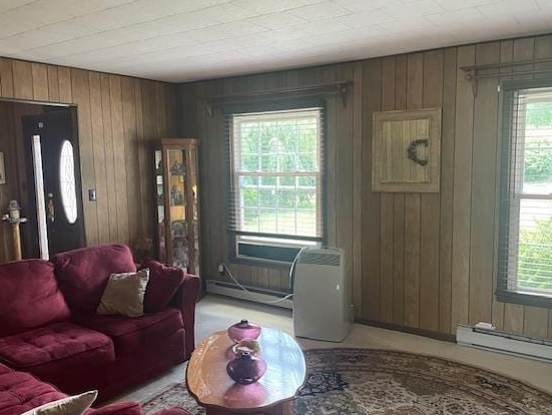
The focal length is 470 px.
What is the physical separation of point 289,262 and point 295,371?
93.2 inches

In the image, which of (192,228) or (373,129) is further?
(192,228)

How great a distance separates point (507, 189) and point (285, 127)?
6.96 feet

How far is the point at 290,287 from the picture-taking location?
4774 millimetres

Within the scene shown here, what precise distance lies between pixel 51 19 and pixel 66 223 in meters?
2.70

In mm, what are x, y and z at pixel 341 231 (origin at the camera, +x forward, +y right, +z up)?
(4395, 607, -220)

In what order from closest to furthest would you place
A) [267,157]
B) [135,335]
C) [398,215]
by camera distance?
[135,335]
[398,215]
[267,157]

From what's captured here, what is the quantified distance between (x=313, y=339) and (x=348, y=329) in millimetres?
333

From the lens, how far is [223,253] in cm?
527

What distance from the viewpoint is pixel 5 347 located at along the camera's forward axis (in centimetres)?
282

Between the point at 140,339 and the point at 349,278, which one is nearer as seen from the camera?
the point at 140,339

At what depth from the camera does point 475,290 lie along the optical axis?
12.3 feet

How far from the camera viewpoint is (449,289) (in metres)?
3.86

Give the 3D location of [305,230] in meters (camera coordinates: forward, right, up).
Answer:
(4.65, 0.29, -0.22)

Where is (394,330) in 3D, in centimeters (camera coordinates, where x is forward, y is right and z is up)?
(415, 104, -108)

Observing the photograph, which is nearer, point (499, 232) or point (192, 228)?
point (499, 232)

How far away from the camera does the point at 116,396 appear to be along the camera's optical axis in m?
3.08

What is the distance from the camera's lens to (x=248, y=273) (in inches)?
200

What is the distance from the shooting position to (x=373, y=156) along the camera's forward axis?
13.5 ft

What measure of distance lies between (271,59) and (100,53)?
4.55 feet

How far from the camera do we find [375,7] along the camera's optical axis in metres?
2.67

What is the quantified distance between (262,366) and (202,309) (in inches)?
101

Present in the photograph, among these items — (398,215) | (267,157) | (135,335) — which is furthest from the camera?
(267,157)
